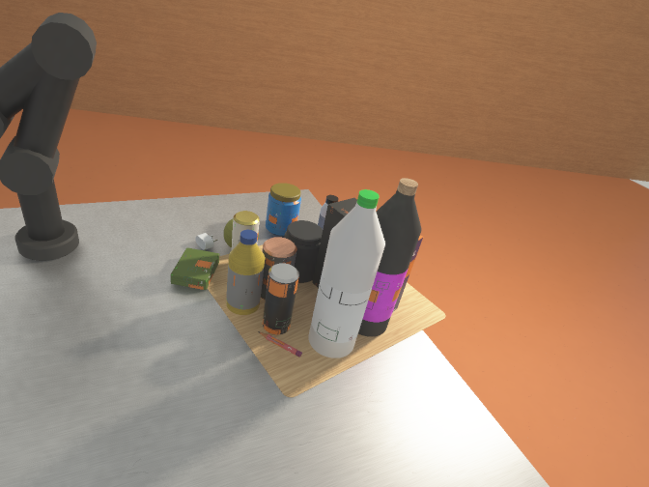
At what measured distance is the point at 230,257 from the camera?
760mm

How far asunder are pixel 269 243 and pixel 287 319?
0.148 m

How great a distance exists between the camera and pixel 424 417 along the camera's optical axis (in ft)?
2.290

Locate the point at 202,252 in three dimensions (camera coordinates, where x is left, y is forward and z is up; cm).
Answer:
(26.5, 90.8, -2.1)

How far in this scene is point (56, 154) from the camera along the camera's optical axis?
80.5cm

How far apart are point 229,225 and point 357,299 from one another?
1.280 ft

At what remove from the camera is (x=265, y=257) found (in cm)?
80.2

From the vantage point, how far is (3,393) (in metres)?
0.599

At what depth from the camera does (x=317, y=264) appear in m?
0.897

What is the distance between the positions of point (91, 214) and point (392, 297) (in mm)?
737

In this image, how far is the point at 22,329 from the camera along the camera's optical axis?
0.695m

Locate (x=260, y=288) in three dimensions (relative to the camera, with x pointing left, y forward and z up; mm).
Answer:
(122, 803, -86)

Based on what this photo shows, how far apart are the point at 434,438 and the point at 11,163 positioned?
0.848m

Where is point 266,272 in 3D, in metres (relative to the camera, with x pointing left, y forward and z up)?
(0.113, 0.816, -0.058)

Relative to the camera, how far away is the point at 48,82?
27.00 inches

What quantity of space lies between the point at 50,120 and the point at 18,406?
0.468 metres

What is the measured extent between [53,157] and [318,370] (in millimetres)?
629

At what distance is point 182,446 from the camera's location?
0.585m
